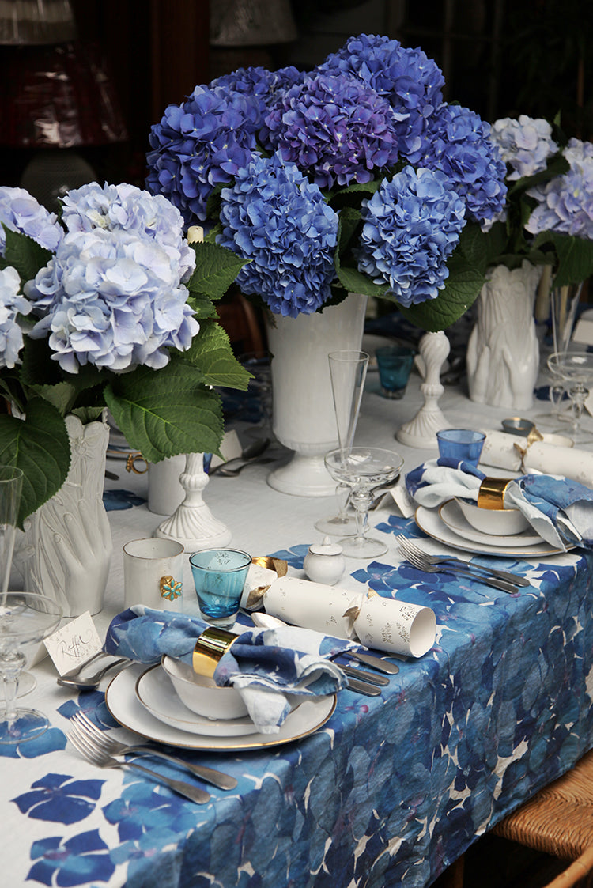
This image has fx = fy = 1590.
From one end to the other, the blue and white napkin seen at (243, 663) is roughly 26.9 cm.
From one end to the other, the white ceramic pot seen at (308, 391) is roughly 29.0 cm.
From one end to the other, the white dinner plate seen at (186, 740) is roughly 23.4 cm.
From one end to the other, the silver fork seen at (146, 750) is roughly 19.0 cm.
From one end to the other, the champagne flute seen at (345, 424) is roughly 26.5 cm.
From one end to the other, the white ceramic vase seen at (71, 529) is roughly 23.9 cm.
